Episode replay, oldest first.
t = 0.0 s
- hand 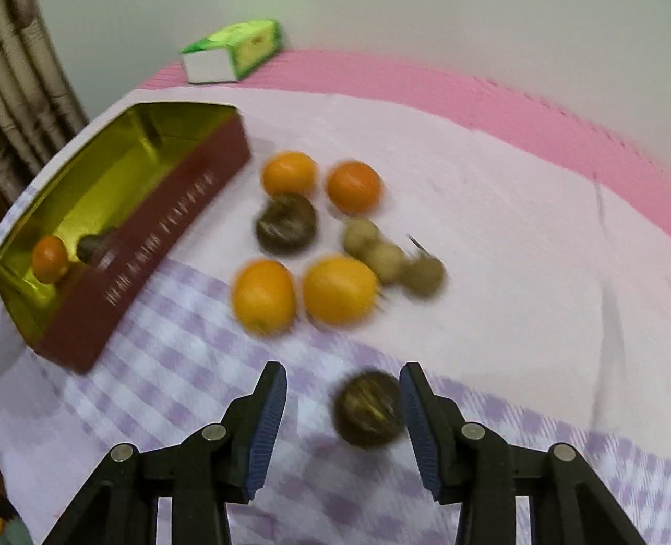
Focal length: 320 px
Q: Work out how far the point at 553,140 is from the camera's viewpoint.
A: Its depth is about 0.280 m.
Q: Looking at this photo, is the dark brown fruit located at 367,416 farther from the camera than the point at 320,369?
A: no
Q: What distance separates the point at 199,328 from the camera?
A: Close to 0.180 m.
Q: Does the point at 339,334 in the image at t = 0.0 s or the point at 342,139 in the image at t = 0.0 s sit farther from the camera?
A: I think the point at 342,139 in the image at t = 0.0 s.
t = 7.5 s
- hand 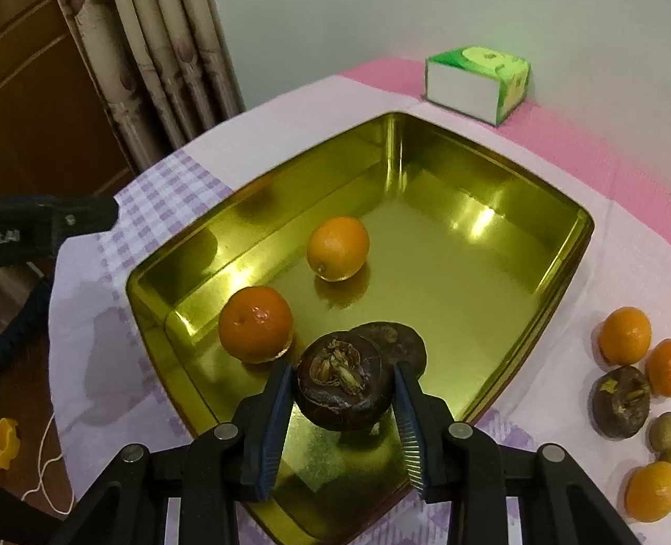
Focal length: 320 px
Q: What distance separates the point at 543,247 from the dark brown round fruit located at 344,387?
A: Roughly 0.182 m in a straight line.
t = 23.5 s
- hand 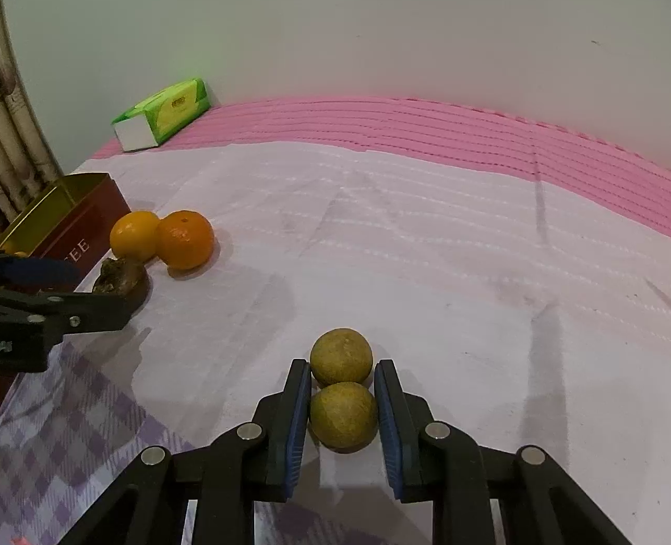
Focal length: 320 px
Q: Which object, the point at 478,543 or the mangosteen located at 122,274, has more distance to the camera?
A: The mangosteen located at 122,274 is deeper.
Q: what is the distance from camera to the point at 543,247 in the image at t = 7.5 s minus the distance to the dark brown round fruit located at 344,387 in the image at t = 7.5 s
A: By about 0.091 m.
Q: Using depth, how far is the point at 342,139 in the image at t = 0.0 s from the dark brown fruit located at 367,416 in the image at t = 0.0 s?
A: Estimated: 0.234 m.
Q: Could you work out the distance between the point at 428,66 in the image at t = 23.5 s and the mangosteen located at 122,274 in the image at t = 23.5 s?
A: About 0.365 m apart.
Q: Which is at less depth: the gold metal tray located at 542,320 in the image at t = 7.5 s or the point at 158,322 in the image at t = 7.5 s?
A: That would be the gold metal tray located at 542,320 in the image at t = 7.5 s.
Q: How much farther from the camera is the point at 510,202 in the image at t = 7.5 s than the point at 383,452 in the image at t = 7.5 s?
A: 0.066 m farther.
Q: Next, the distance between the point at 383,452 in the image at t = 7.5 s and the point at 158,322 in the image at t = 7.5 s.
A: My estimate is 0.152 m.
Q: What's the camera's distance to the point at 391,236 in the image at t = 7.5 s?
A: It's 0.215 m away.
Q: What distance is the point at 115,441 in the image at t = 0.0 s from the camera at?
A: 0.140 m.
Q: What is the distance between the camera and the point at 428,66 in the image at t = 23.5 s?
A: That's 0.308 m.
